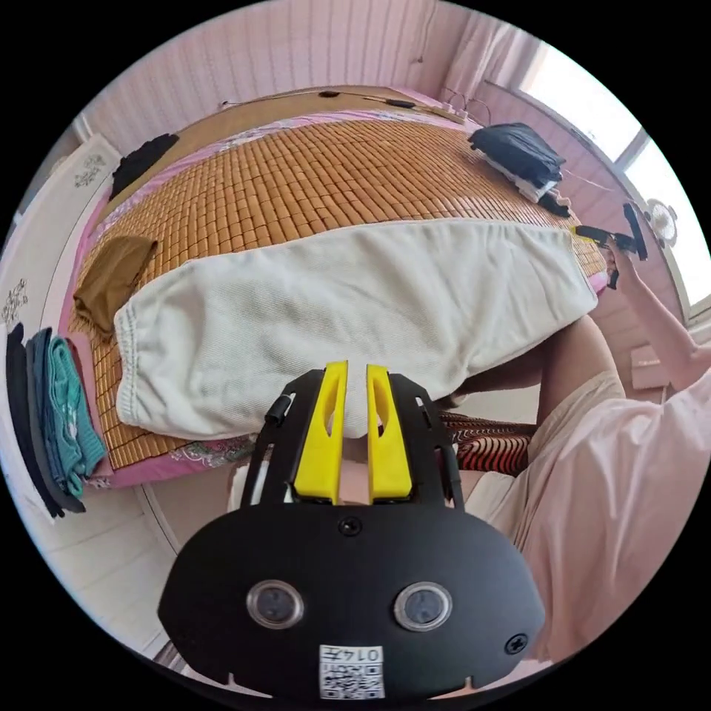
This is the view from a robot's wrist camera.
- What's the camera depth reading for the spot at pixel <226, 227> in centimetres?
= 32.2
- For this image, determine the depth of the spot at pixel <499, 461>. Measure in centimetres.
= 28.7
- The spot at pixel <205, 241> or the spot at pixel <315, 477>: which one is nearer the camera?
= spot at pixel <315, 477>
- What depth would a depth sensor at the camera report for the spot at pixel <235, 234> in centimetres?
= 31.8
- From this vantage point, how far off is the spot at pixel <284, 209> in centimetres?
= 33.8
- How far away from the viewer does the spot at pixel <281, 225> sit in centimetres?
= 32.9
